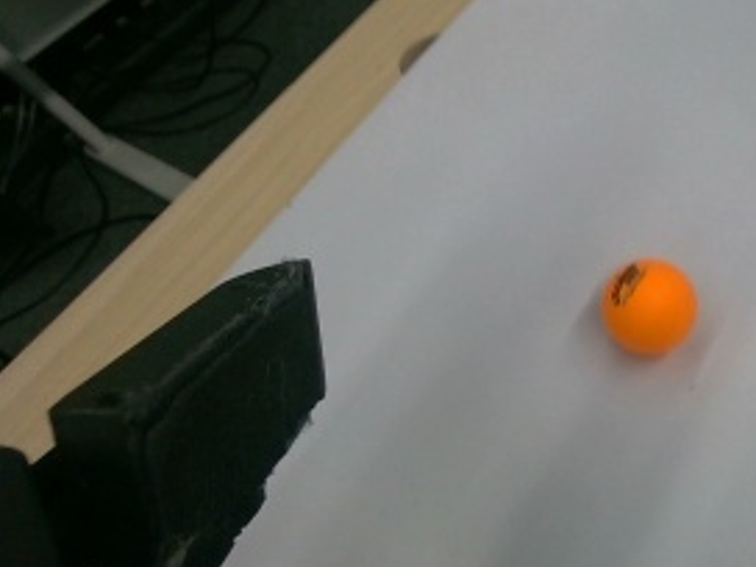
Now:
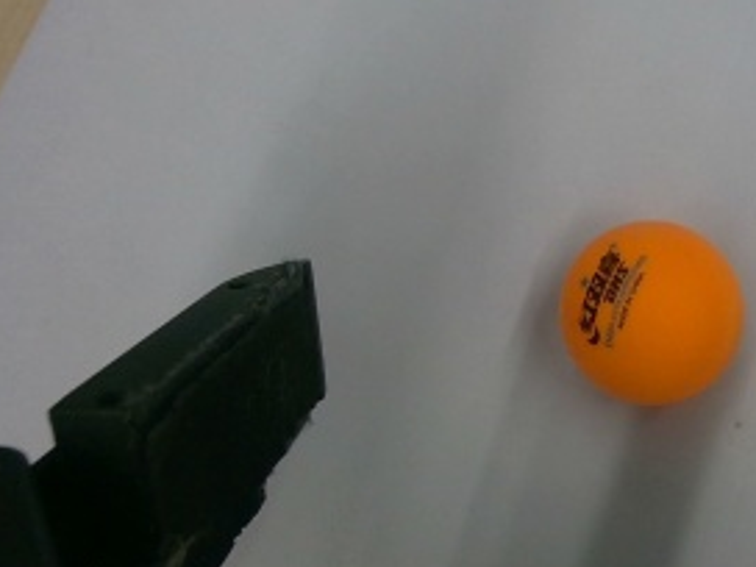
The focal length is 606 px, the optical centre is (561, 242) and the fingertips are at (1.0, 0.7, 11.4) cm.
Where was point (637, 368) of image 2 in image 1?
[635, 320]
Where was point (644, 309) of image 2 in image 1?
[643, 290]
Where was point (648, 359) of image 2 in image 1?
[641, 315]
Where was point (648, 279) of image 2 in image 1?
[647, 278]
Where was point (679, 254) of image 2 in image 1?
[666, 271]
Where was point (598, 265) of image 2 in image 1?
[625, 270]
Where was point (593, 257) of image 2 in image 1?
[623, 267]
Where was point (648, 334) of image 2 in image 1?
[644, 303]
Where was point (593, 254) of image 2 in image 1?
[623, 267]
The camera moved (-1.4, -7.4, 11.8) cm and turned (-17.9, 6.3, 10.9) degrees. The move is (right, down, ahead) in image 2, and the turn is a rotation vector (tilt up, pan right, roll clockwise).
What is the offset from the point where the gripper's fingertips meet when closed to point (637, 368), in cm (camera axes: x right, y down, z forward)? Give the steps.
In image 1: (635, 320)
Lens distortion: small
Without the rotation = (635, 320) rotated by (17.9, -6.3, -10.9) degrees = (564, 121)
Shift in y = 121 - 368 = -247 px
Pixels from centre = 121 - 242 = -121 px
Depth = (focal length * move down - pixels from centre * move ahead) / shift = (606 * (-7.4) - (-121) * 11.8) / (-247) = (-4484.4 - (-1427.8)) / (-247) = -3056.6 / (-247) = 12.4 cm
Right of the camera = (x - centre x) * depth / focal length = (637 - 561) * 12.4 / 606 = 1.6 cm
Down from the camera = (y - centre y) * depth / focal length = (368 - 242) * 12.4 / 606 = 2.6 cm
From the fingertips = (right, down, depth) - fingertips = (1.6, 2.6, 12.4) - (1.0, 0.7, 11.4) = (0.6, 1.9, 1.0) cm
Would the fingertips close on that exact spot? no
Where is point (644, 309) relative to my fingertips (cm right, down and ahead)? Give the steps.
In image 1: (643, 290)
Lens distortion: small
Without the rotation = (643, 290) rotated by (17.9, -6.3, -10.9) degrees = (566, 89)
Shift in y = 89 - 309 = -220 px
Pixels from centre = 89 - 242 = -153 px
Depth = (focal length * move down - pixels from centre * move ahead) / shift = (606 * (-7.4) - (-153) * 11.8) / (-220) = (-4484.4 - (-1805.4)) / (-220) = -2679 / (-220) = 12.2 cm
Right of the camera = (x - centre x) * depth / focal length = (644 - 561) * 12.2 / 606 = 1.7 cm
Down from the camera = (y - centre y) * depth / focal length = (309 - 242) * 12.2 / 606 = 1.3 cm
From the fingertips = (right, down, depth) - fingertips = (1.7, 1.3, 12.2) - (1.0, 0.7, 11.4) = (0.7, 0.6, 0.8) cm
Would the fingertips close on that exact spot? maybe
